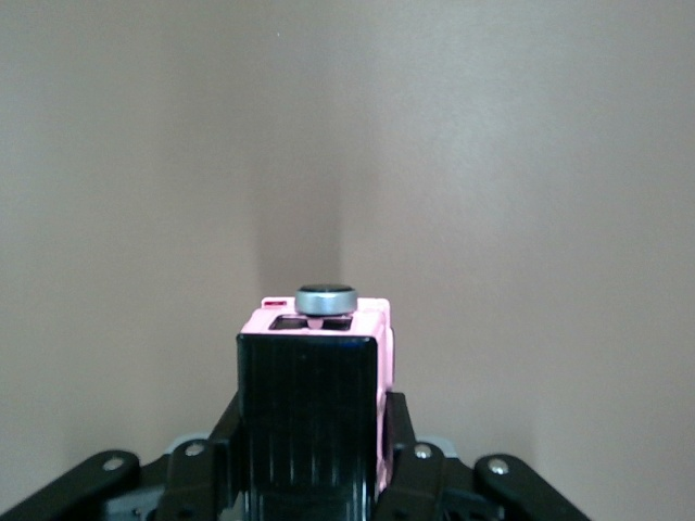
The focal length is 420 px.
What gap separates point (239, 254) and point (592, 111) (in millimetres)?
254

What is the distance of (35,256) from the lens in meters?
0.296

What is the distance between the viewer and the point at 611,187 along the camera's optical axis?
27.5 cm

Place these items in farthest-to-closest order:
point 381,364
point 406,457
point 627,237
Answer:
point 627,237, point 381,364, point 406,457

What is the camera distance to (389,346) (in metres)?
0.245

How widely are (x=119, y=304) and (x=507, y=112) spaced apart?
29.6 cm

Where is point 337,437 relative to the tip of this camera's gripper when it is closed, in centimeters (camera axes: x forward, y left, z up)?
(-3.2, -0.7, 0.5)

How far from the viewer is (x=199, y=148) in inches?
11.37

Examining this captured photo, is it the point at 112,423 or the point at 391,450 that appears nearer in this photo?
the point at 391,450

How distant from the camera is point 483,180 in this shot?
279mm

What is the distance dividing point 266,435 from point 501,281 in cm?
19.8

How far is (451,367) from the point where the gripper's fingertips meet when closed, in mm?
141

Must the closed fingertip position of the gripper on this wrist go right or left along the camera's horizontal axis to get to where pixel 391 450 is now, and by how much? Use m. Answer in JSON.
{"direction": "right", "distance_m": 0.023}

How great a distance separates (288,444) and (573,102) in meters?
0.274

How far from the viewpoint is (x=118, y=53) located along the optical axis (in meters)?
0.291

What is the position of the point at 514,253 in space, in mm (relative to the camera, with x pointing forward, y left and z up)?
(278, -109, 6)

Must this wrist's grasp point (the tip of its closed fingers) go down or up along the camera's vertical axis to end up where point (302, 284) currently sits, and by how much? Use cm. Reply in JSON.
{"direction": "up", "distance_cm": 4.4}

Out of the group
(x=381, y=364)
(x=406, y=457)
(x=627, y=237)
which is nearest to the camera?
(x=406, y=457)

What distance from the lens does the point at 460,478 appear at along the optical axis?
0.366 feet

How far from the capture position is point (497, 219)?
0.914ft

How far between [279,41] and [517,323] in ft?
0.819

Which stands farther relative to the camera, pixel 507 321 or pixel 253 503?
pixel 507 321

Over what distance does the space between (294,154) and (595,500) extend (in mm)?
307

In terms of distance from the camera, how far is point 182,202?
0.290m

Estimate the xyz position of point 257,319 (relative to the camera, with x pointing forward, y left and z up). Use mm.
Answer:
(143, 31, -20)

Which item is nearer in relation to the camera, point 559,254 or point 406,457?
point 406,457

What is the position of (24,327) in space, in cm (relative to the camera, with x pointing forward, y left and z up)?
(29.7, 23.2, -4.6)
